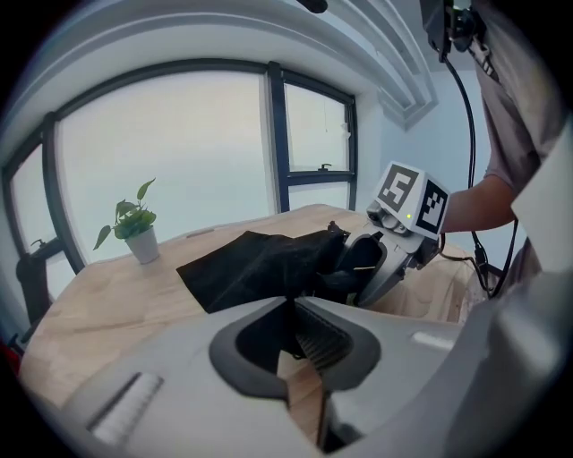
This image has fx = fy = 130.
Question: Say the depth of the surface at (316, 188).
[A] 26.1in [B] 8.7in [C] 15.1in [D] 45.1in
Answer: D

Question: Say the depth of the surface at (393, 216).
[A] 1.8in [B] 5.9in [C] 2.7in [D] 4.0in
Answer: B

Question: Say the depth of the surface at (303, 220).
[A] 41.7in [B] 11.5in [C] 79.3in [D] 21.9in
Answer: D

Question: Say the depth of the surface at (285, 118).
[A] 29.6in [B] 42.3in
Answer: A

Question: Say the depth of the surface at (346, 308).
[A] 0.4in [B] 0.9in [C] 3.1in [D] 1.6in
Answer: C

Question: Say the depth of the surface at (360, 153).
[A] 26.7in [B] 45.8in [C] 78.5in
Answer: B

